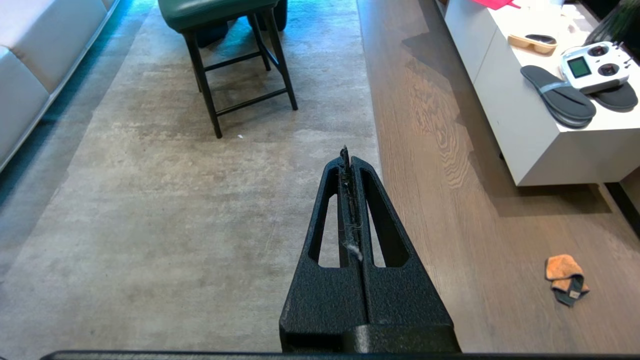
Which of the surface at (326, 87) and the cloth located at (565, 277) is the camera farther from?
Options: the cloth located at (565, 277) | the surface at (326, 87)
the surface at (326, 87)
If you measured straight from the cloth located at (565, 277) to the surface at (279, 207) with a ruler, what would you get?
Options: 1.82 m | 1.05 m | 3.16 m | 0.61 m
1.05 m
Distance between the surface at (568, 187) and the surface at (37, 266) please
Options: 2.14 m | 1.03 m | 0.50 m | 0.24 m
2.14 m
Next, the distance between the surface at (326, 87) and the surface at (488, 217).
Options: 0.51 m | 2.07 m | 0.25 m | 1.02 m
1.02 m
What is the depth value of the surface at (568, 187)?
Options: 1.32 m | 2.50 m
1.32 m
Tell me how far it is between the surface at (114, 164) and the surface at (560, 81).
Options: 0.71 m | 2.92 m | 1.14 m | 1.82 m
1.82 m
I'm checking: the surface at (279, 207) further than 0.96 m from the camera?
Options: No | Yes
Yes
